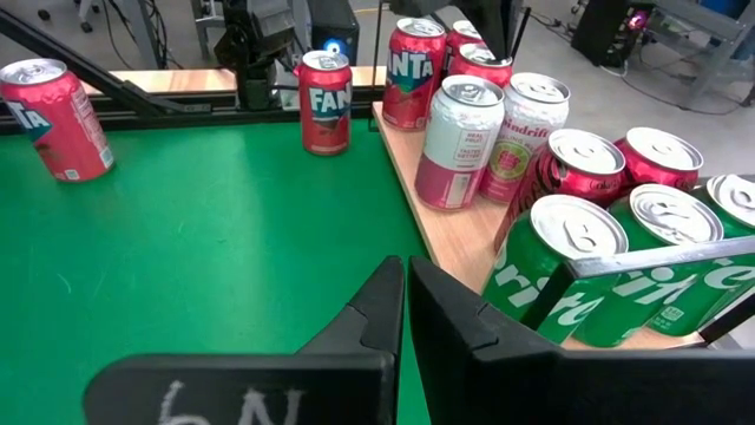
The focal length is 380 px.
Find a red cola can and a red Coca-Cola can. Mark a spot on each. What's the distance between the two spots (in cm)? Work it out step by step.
Red cola can: pixel (578, 164), depth ≈ 26.2 cm
Red Coca-Cola can: pixel (664, 159), depth ≈ 27.7 cm
Gap in the image plane ≈ 7.2 cm
Depth gap = 27.7 - 26.2 = 1.5 cm
Distance = √(gap in the image plane² + depth gap²) = √(7.2² + 1.5²) = 7.4 cm
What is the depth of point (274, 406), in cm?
3.5
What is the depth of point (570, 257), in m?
0.20
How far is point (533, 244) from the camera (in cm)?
21.1
